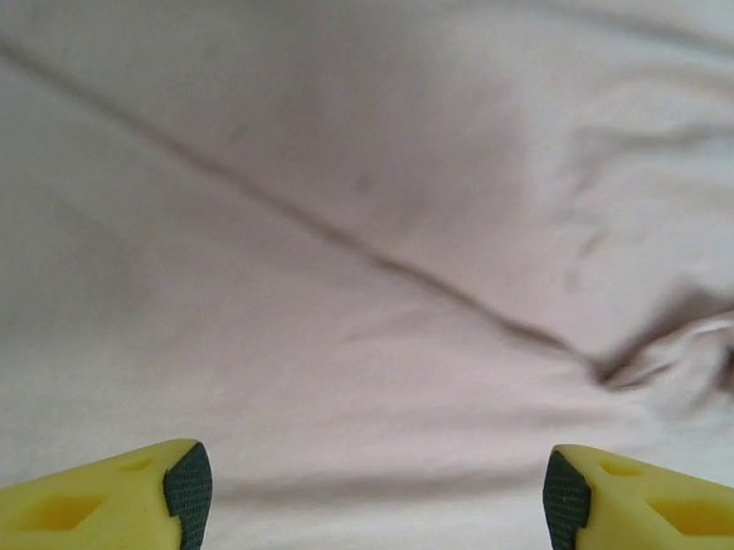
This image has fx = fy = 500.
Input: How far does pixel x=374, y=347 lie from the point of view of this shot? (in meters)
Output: 0.159 m
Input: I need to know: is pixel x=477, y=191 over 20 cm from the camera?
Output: nope
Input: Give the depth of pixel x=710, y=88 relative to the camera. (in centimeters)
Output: 19.5 cm
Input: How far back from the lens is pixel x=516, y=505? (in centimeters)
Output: 19.5 cm
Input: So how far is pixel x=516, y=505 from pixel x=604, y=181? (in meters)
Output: 0.131 m
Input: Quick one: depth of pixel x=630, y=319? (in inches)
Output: 7.9 in
